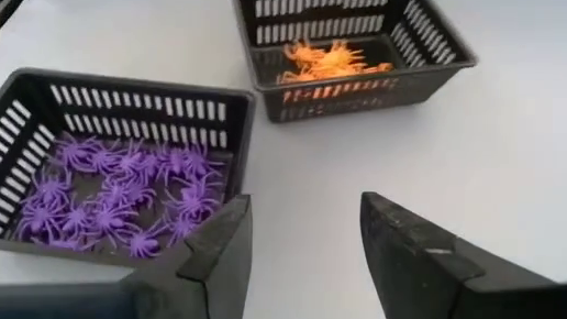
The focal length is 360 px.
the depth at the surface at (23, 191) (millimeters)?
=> Its depth is about 212 mm.
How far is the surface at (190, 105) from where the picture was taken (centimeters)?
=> The surface at (190, 105) sits about 22.3 cm away.
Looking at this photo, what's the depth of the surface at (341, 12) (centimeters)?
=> It's roughly 29.4 cm from the lens.
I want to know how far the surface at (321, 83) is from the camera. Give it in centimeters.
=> It's about 22.6 cm away.
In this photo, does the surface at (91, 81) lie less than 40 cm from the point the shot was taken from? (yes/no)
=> Yes
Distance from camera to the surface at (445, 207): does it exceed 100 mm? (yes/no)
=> Yes
